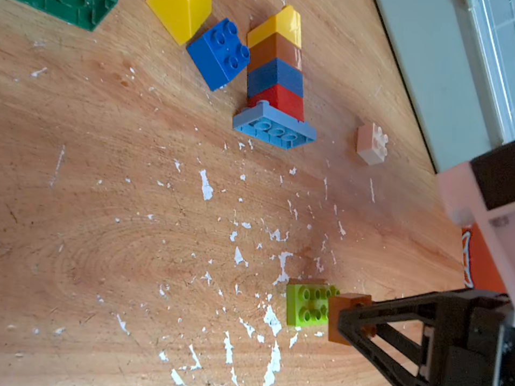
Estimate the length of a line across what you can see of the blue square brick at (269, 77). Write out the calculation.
Real size ≈ 4.2 cm
Endpoints: (247, 77), (302, 77)
Size in the image = 302 − 247 = 55 px
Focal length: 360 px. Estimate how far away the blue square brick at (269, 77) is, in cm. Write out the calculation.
Depth = focal length × real size / size in the image = 360 × 4.2 / 55 = 27.5 cm
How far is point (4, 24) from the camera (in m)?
0.167
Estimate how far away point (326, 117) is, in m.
0.368
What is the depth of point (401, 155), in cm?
50.3
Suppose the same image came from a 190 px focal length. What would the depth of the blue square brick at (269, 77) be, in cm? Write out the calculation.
Depth = focal length × real size / size in the image = 190 × 4.2 / 55 = 14.5 cm
